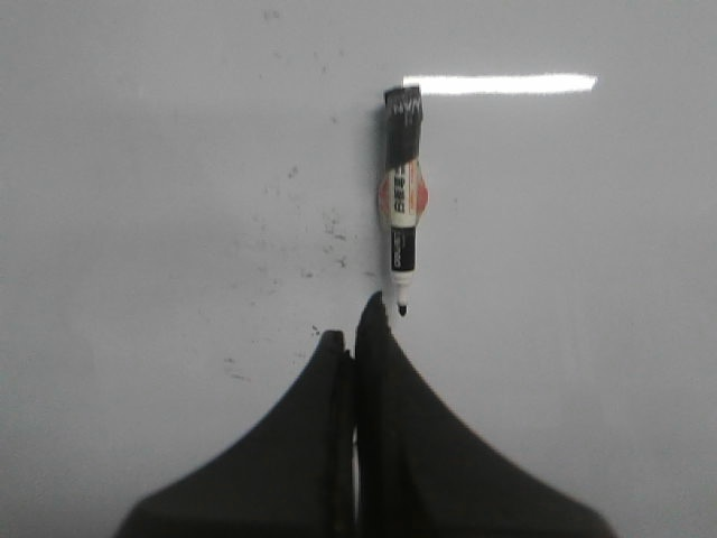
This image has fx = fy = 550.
**Can you tell how far the spot at pixel <66, 234> is from the camera?**
It's about 34.6 centimeters away.

**Which one is farther, camera-wise: the spot at pixel <687, 140> or the spot at pixel <694, 460>?**
The spot at pixel <694, 460> is more distant.

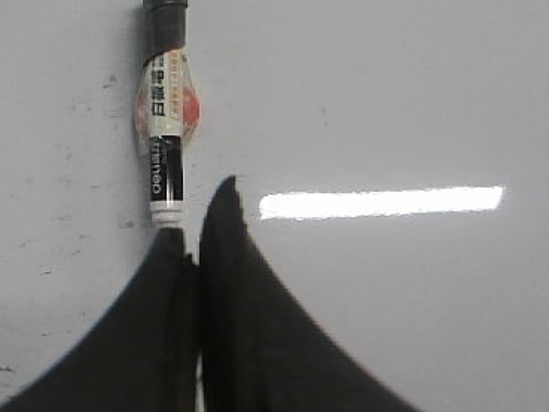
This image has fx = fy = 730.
**Can you tell how far the spot at pixel <264, 147> is from the camera?**
It's about 34.0 centimeters away.

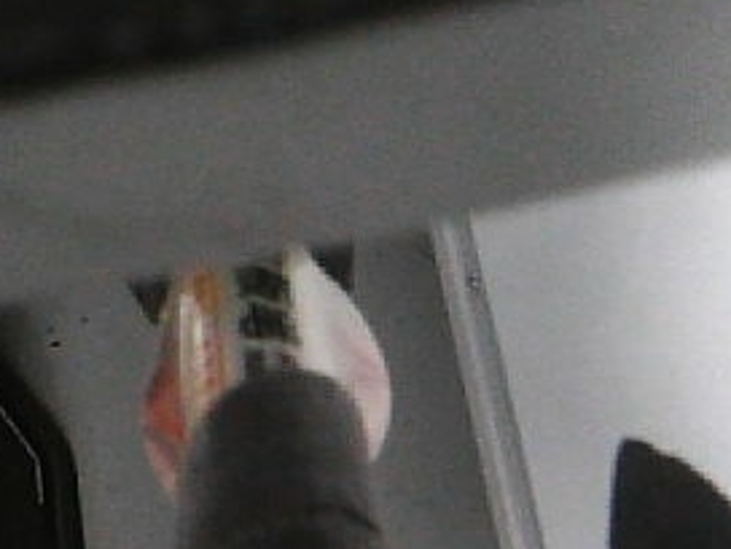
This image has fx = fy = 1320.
**Can you tell how far the spot at pixel <635, 243> is from the camera?**
It's about 39.7 centimeters away.

